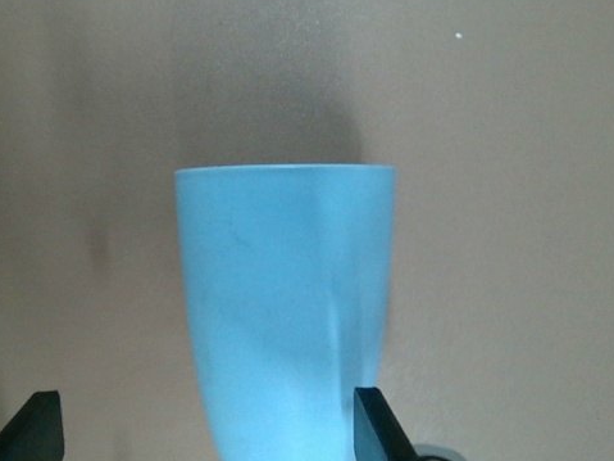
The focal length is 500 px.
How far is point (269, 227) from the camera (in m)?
0.15
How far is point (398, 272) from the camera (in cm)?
20.6
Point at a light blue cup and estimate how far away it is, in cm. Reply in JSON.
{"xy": [287, 243], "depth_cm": 14.8}
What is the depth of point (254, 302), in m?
0.15
